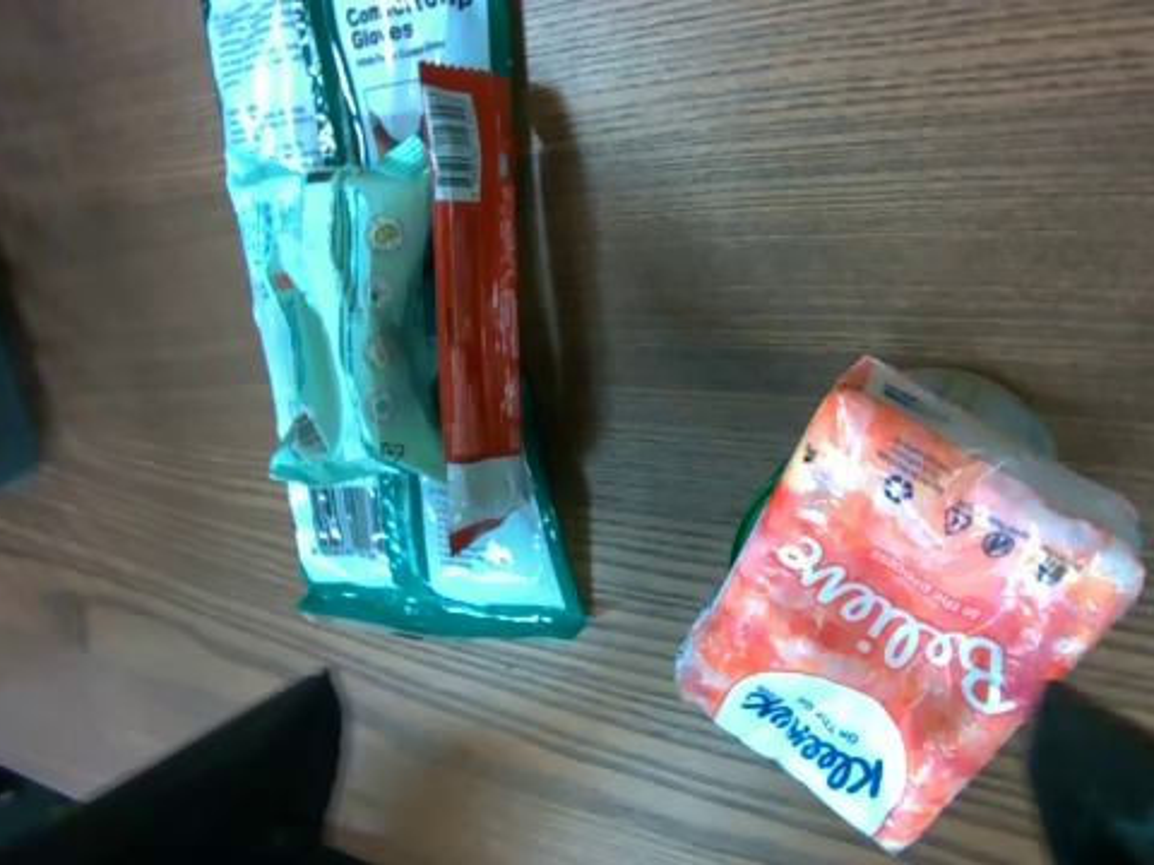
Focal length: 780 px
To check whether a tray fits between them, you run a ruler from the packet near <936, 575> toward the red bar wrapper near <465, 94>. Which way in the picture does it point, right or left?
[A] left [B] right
A
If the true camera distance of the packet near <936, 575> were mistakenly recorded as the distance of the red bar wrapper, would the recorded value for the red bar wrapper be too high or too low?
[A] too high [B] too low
B
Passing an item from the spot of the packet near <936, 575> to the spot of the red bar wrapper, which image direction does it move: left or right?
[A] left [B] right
A
